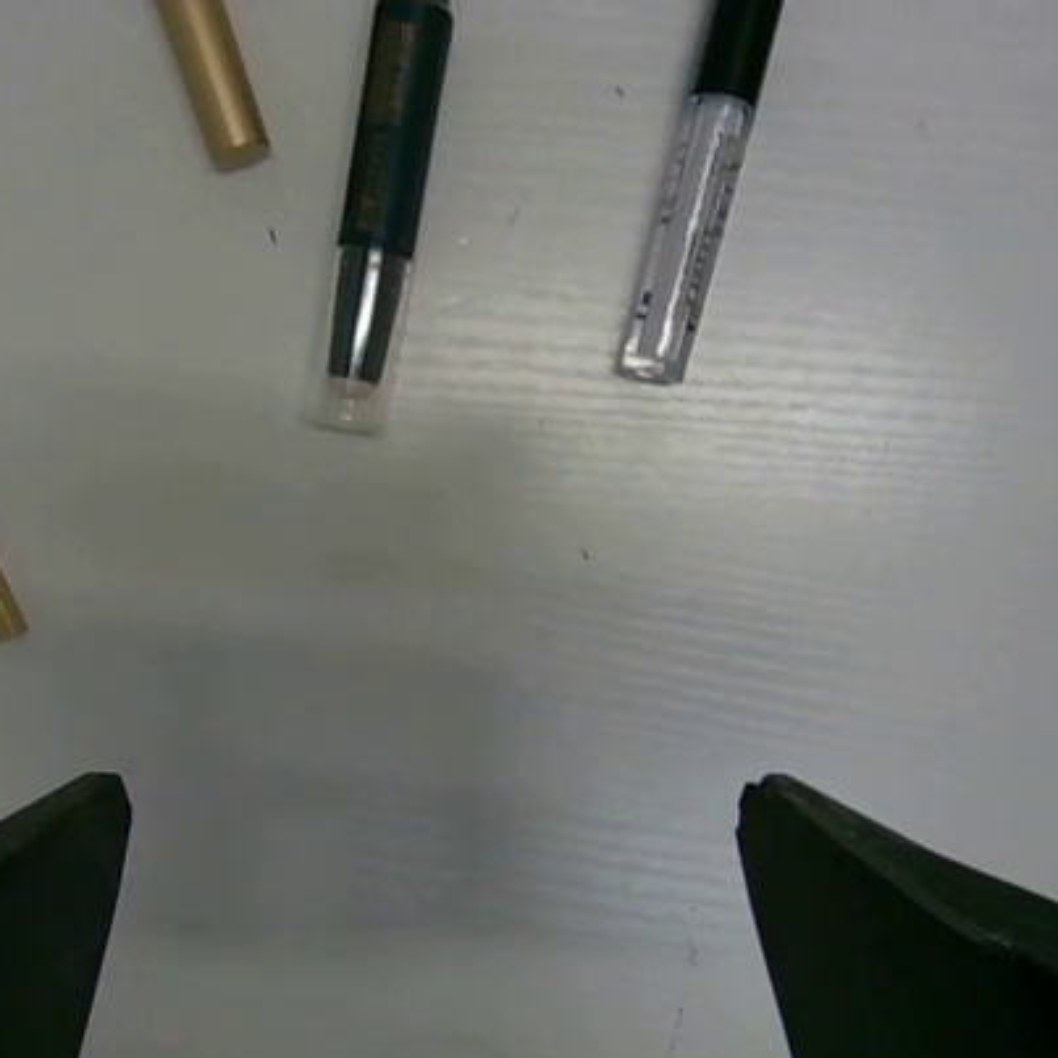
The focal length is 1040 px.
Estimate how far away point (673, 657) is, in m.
0.237
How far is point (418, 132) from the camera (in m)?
0.206
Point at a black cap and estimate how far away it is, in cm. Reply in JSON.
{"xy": [731, 45], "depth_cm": 20.3}
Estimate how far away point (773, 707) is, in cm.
23.9
